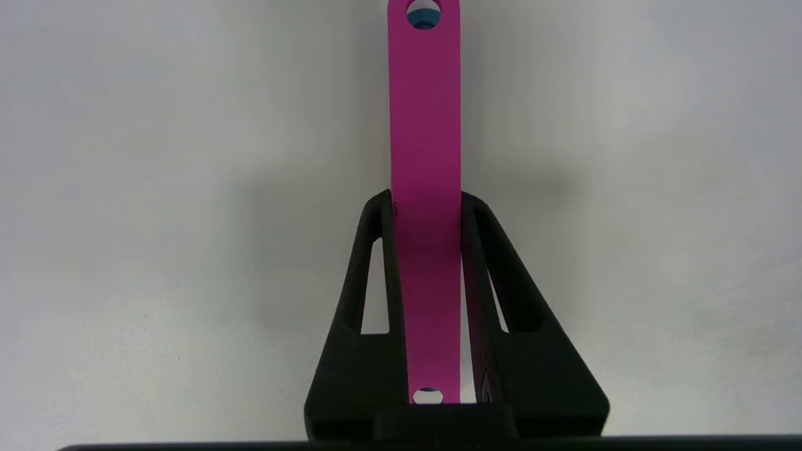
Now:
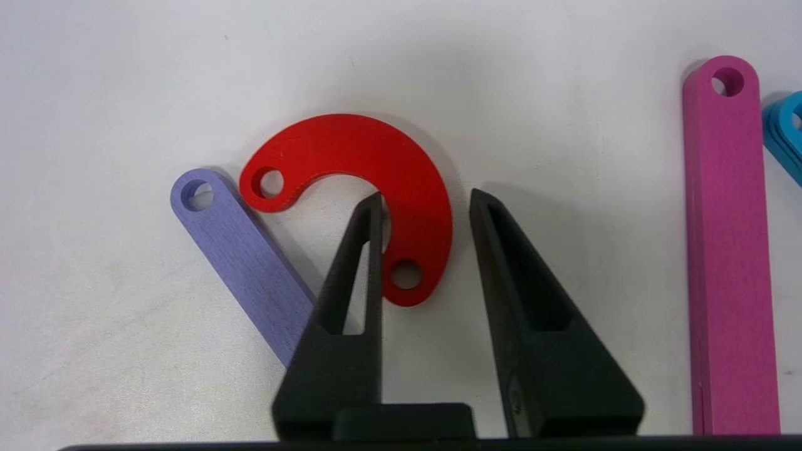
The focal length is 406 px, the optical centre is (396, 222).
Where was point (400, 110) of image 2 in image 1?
out of view
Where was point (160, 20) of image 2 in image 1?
out of view
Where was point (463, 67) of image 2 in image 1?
out of view
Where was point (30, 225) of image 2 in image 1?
[725, 145]
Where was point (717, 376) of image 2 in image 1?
out of view
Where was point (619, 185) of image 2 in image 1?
out of view
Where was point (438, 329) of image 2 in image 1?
out of view
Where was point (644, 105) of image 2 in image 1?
out of view
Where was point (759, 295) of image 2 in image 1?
out of view
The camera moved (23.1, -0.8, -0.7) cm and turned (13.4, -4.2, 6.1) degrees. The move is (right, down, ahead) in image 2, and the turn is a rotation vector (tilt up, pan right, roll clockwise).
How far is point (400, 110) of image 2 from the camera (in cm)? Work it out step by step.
Match in image 1: out of view, so can't triangulate
Depth by eye ~ 12.6 cm
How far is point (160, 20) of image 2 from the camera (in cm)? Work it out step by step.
Match in image 1: out of view, so can't triangulate
Depth by eye ~ 13.5 cm
